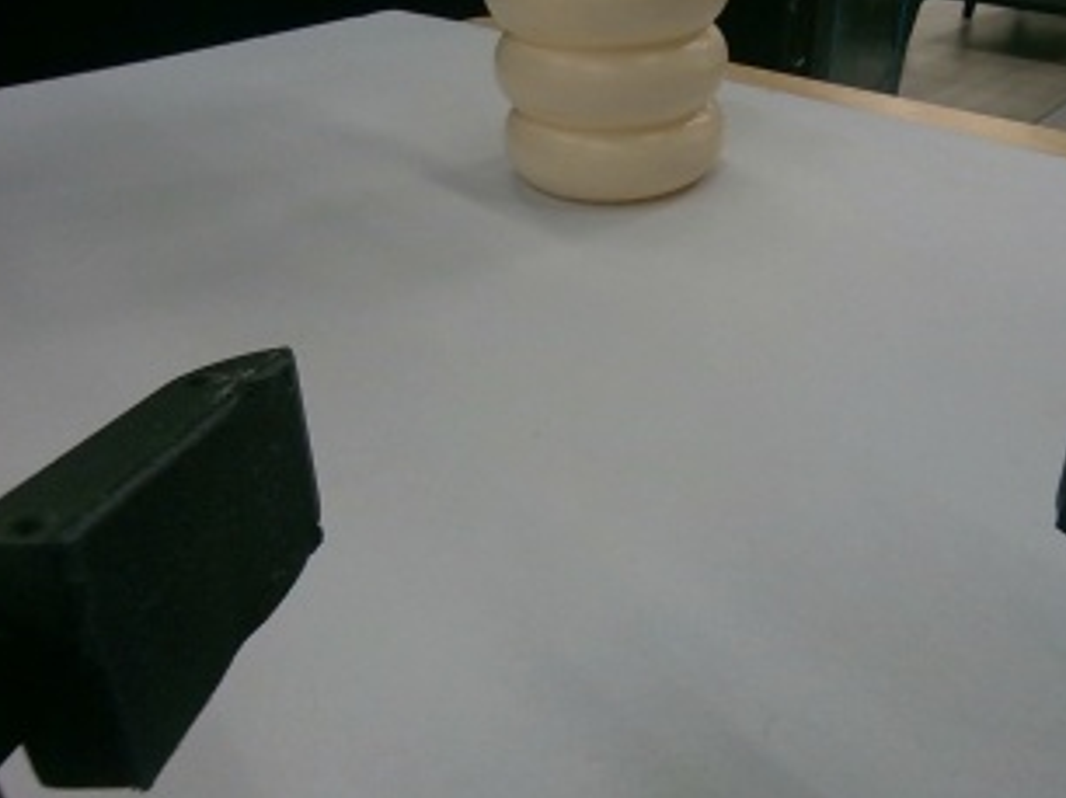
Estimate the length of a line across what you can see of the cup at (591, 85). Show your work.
Actual span: about 9.2 cm
Edges: (503, 85), (719, 85)
Apparent span = 719 - 503 = 216 px
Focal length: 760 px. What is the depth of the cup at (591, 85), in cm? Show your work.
Depth = focal length * actual span / apparent span = 760 * 9.2 / 216 = 32.4 cm
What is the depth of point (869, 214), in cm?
32.2
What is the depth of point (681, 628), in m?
0.164
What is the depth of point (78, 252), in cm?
31.3
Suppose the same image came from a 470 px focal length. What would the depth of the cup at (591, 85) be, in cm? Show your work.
Depth = focal length * actual span / apparent span = 470 * 9.2 / 216 = 20.0 cm
